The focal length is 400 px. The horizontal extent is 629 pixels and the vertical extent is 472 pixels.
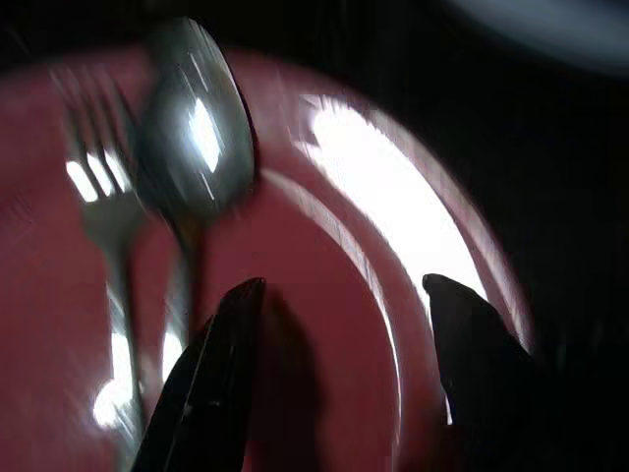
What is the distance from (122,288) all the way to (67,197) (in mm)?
37

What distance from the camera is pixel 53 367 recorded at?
0.11m

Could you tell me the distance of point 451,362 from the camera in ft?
0.29

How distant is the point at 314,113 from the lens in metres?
0.13

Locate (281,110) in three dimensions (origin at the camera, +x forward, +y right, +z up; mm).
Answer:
(130, -11, 38)

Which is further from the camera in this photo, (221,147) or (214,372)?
(221,147)

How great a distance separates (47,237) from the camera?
0.12 metres

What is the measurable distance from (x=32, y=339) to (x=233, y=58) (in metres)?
0.11

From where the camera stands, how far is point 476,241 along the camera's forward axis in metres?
0.11

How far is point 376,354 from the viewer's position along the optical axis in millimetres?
111

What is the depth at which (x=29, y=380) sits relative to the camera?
0.360 feet

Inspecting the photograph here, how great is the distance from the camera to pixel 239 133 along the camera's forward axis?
127 mm

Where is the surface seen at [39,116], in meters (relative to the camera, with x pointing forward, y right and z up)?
(0.132, -0.092, 0.037)

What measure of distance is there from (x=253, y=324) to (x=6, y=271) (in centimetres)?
8.4

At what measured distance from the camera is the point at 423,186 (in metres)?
0.12

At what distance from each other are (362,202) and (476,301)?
44mm

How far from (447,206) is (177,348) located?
0.298ft

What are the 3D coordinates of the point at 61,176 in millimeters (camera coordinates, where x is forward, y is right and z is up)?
(130, -84, 16)

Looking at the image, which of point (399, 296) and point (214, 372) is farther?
point (399, 296)

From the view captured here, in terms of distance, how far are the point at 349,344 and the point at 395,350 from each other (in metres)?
0.01

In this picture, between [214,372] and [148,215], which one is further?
[148,215]
